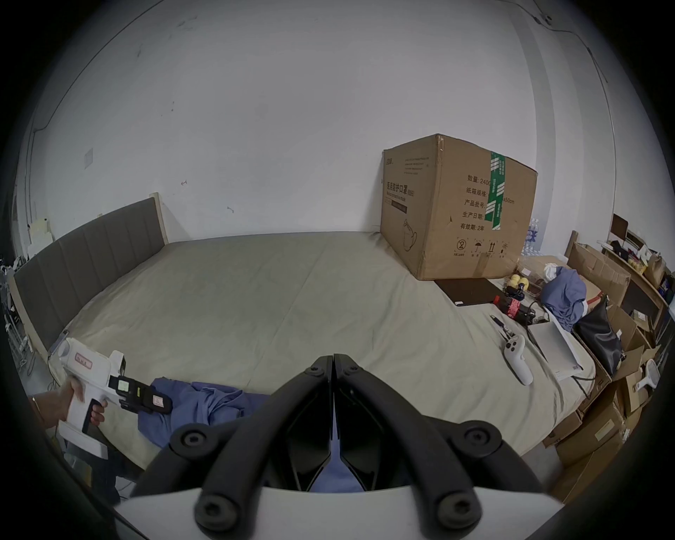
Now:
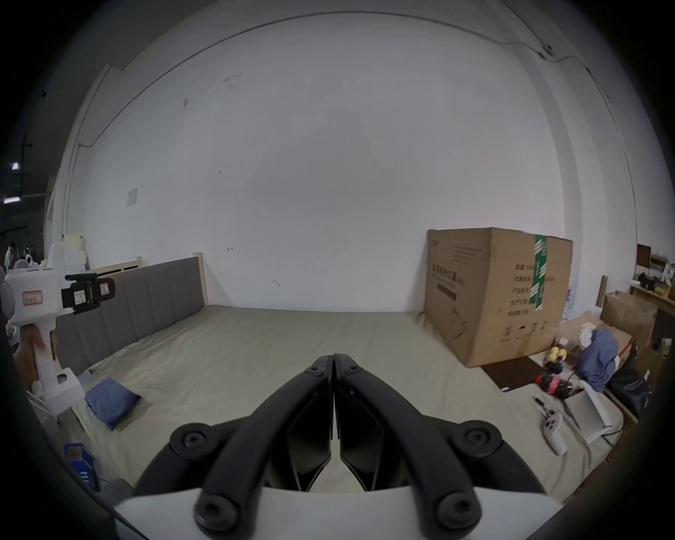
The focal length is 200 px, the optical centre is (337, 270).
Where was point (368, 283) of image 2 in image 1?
[322, 202]
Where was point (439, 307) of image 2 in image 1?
[393, 223]
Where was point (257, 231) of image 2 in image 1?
[210, 161]
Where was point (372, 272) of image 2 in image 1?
[326, 191]
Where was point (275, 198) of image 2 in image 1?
[226, 125]
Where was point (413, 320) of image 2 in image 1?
[367, 238]
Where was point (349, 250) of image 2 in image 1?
[301, 169]
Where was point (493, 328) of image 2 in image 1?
[444, 238]
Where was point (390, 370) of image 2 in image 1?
[335, 278]
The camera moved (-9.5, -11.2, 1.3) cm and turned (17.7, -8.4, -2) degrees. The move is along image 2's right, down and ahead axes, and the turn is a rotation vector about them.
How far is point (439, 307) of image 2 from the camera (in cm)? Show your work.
Same point in image 1: (393, 223)
Lens distortion: too large to triangulate
Depth by eye ≈ 90.6 cm
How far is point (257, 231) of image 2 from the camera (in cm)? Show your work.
Same point in image 1: (210, 161)
Lens distortion: too large to triangulate
Depth by eye ≈ 116.8 cm
